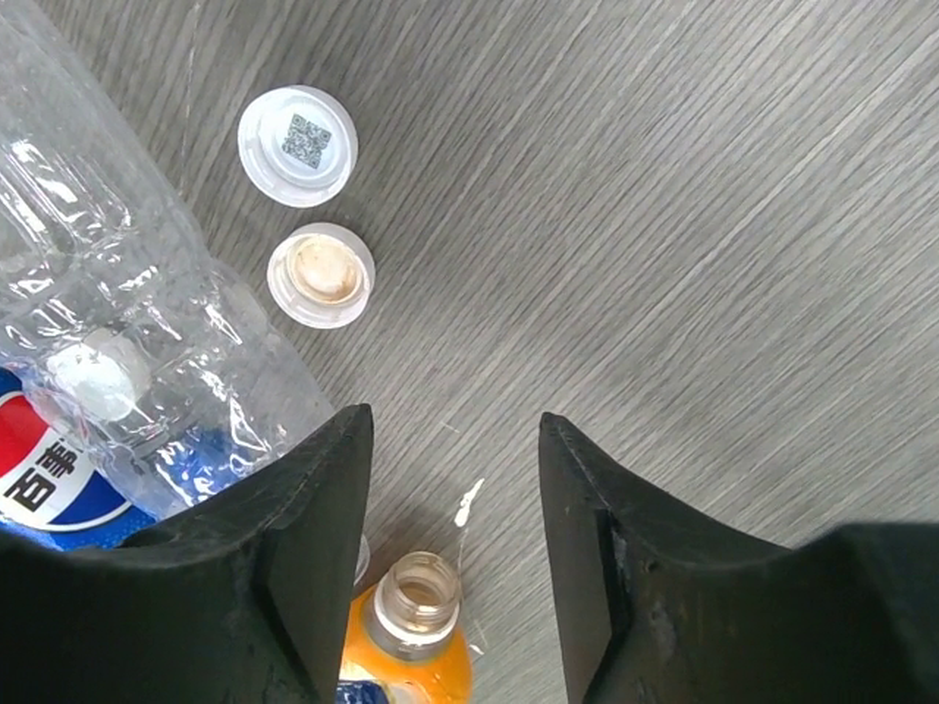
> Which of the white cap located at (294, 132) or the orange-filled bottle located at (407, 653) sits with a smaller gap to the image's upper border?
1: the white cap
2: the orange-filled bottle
1: the white cap
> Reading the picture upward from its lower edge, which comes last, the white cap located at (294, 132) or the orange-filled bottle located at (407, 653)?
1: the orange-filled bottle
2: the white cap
2: the white cap
